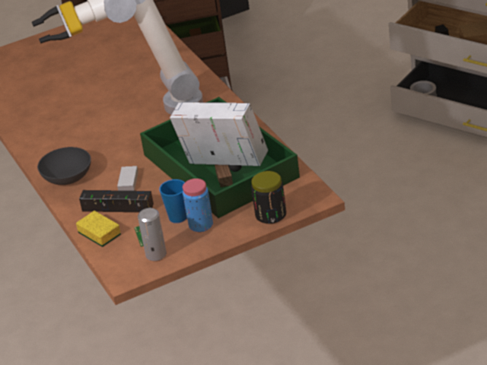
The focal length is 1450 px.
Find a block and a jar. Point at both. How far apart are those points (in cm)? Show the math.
Block: pixel (224, 175), depth ~ 383.2 cm
Jar: pixel (197, 205), depth ~ 364.8 cm
Difference across the image ~ 10.1 cm
Depth difference = 383.2 - 364.8 = 18.4 cm
Distance = sqrt(difference across the image**2 + depth difference**2) = sqrt(10.1**2 + 18.4**2) = 21.0 cm
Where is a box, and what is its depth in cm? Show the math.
Location: (116, 201)
Edges: (79, 200), (153, 201)
Apparent size = sqrt((153 - 79)**2 + (201 - 200)**2) = 74 px
Actual size ~ 19.6 cm
Depth = focal length * actual size / apparent size = 1450 * 19.6 / 74 = 384.1 cm
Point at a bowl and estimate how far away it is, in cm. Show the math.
Location: (65, 165)
Edges: (40, 172), (90, 159)
Apparent size = sqrt((90 - 40)**2 + (172 - 159)**2) = 52 px
Actual size ~ 14.0 cm
Depth = focal length * actual size / apparent size = 1450 * 14.0 / 52 = 390.4 cm
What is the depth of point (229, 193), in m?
3.725
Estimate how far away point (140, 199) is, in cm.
377.4
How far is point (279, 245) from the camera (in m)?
4.978
